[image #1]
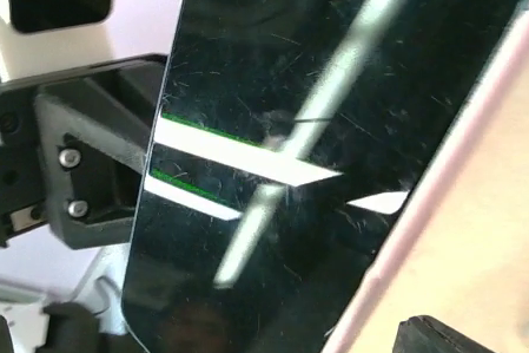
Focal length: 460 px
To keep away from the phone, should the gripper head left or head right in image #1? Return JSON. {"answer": "left"}
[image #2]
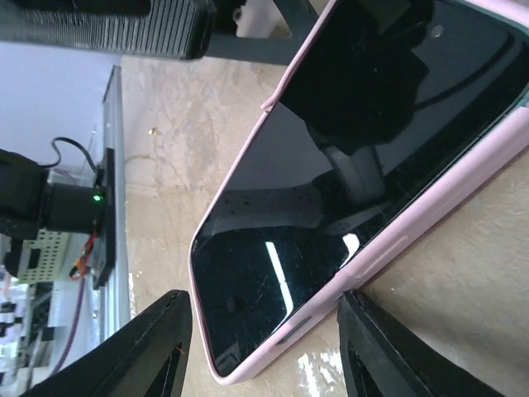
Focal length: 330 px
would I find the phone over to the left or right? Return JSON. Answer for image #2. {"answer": "right"}
